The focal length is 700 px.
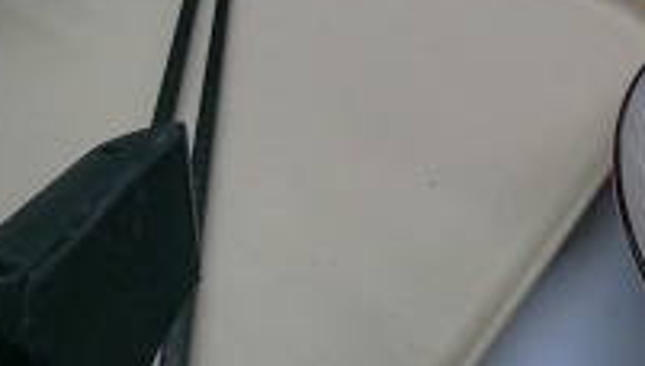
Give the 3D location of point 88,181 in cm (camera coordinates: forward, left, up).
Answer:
(8.0, 2.5, 0.0)

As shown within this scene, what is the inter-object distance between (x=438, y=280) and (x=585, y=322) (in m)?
0.038

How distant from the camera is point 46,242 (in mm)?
69

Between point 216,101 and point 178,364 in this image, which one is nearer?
point 178,364

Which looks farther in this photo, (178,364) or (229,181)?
(229,181)

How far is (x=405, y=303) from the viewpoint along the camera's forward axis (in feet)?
0.571

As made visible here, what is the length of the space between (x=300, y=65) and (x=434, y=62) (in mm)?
45

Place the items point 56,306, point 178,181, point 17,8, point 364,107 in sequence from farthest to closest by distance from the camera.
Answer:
point 17,8 > point 364,107 > point 178,181 > point 56,306

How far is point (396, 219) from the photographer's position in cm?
19.0

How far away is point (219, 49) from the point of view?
23.8 cm

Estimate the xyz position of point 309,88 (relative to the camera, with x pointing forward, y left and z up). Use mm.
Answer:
(226, 4, 31)

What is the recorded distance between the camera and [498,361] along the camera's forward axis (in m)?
0.166

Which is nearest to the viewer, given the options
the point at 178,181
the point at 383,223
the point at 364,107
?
the point at 178,181

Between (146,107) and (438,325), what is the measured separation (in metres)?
0.115

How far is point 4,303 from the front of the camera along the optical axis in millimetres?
64

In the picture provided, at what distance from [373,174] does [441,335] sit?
2.08 inches

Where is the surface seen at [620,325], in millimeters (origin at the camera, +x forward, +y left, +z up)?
(168, -74, -36)

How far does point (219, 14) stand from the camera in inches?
9.84

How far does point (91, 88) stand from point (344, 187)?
9.2 cm

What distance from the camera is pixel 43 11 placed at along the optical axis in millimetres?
261

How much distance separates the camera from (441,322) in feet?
0.557

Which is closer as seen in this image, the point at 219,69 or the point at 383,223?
the point at 383,223

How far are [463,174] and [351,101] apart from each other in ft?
0.149
